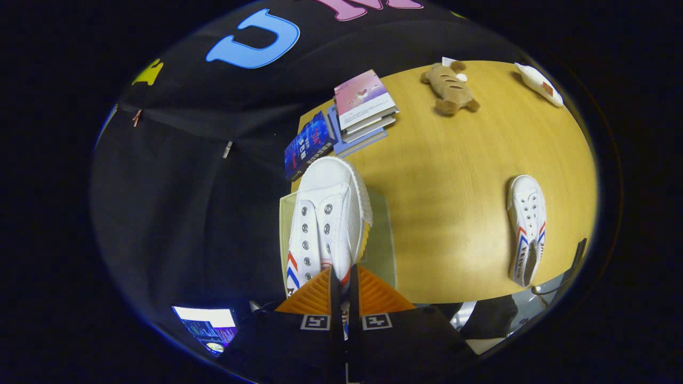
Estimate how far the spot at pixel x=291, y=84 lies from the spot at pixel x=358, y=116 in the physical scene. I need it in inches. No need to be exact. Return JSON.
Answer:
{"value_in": 19}
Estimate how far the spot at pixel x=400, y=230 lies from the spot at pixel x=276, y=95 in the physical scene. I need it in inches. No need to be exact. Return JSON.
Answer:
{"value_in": 34}
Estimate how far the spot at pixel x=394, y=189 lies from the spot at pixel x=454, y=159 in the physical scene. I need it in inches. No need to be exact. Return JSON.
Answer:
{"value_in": 7}
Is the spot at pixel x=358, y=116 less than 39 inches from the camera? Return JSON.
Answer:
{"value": true}
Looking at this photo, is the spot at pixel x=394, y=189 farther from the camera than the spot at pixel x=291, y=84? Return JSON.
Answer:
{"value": false}
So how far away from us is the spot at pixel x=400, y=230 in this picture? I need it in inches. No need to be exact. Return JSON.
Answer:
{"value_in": 15}
